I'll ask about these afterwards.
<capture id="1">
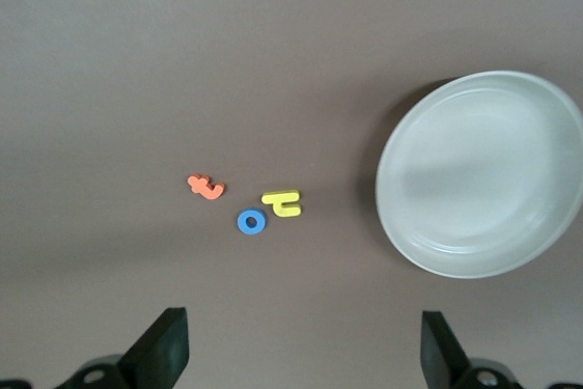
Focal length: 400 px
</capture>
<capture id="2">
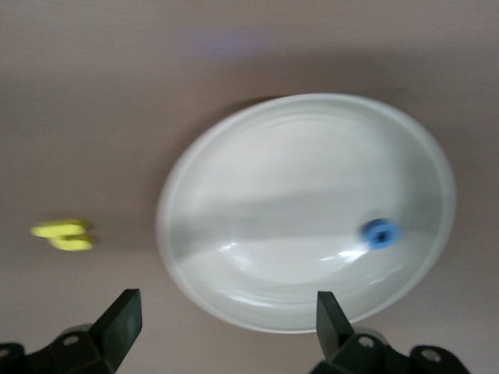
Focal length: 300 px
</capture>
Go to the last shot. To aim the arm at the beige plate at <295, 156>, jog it 1.6 inches right and 3.0 inches up.
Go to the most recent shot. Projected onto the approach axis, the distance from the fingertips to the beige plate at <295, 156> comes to 1.9 inches.
